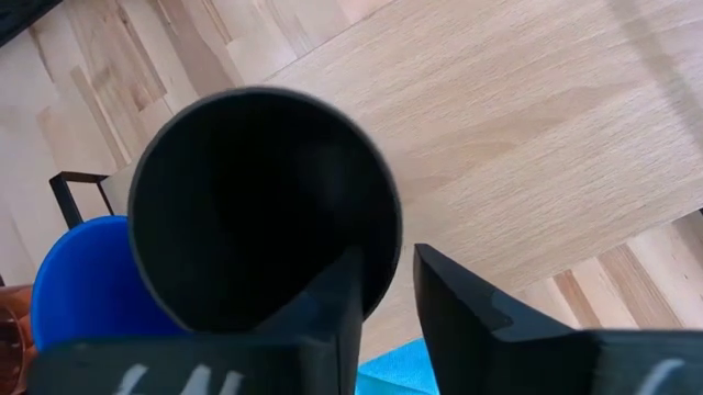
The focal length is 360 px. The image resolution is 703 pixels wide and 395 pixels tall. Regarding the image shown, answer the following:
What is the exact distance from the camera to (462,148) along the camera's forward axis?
22.1 centimetres

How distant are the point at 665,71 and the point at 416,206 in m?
0.159

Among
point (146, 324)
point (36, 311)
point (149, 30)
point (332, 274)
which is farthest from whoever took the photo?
point (149, 30)

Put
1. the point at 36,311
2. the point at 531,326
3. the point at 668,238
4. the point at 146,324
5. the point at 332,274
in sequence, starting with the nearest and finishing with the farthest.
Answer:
the point at 531,326, the point at 332,274, the point at 36,311, the point at 146,324, the point at 668,238

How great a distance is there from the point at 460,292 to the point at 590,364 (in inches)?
1.42

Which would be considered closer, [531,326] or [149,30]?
[531,326]

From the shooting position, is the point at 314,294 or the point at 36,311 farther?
the point at 36,311

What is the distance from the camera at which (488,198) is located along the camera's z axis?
0.716 feet

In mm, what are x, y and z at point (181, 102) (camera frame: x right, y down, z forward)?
(-208, -113, 417)

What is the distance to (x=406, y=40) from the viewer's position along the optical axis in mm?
228

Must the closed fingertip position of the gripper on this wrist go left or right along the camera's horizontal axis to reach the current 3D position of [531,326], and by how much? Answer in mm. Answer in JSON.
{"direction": "right", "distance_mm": 19}

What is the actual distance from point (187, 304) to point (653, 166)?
24.4 centimetres

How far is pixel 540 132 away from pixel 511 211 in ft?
0.165

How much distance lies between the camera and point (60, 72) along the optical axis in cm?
44.8

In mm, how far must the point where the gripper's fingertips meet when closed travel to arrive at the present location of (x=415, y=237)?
119

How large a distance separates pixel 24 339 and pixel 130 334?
143mm

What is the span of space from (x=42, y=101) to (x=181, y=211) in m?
0.501

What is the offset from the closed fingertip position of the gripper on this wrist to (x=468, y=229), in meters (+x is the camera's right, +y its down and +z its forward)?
(0.057, 0.001, 0.111)

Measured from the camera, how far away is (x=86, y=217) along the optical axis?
23.0cm

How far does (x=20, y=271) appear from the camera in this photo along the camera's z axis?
0.454 m

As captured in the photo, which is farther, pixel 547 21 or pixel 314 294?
pixel 547 21

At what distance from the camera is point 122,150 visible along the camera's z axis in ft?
1.415

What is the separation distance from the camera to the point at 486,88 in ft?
0.718

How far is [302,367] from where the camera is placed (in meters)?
0.035

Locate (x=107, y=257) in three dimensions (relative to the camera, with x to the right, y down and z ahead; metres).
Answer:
(-0.129, 0.030, 0.182)

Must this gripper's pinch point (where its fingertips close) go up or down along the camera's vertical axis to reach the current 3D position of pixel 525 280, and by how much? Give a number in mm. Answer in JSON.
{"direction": "down", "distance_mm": 31}

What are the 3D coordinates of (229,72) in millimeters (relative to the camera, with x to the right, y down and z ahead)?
(-148, -144, 407)
